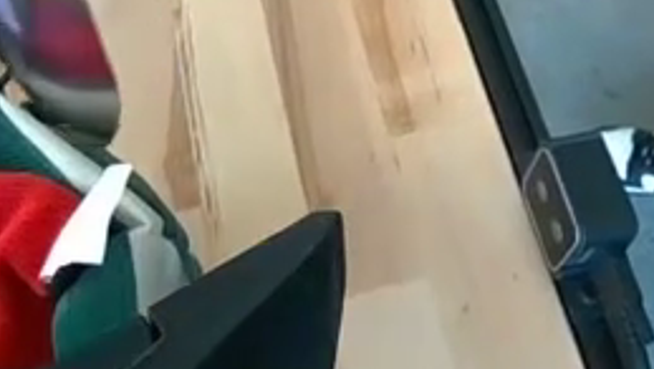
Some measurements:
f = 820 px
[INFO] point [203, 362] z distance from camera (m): 0.071
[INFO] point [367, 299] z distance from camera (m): 0.357
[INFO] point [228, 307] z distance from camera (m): 0.081
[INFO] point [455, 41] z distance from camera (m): 0.410
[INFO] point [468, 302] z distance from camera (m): 0.353
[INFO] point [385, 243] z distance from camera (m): 0.368
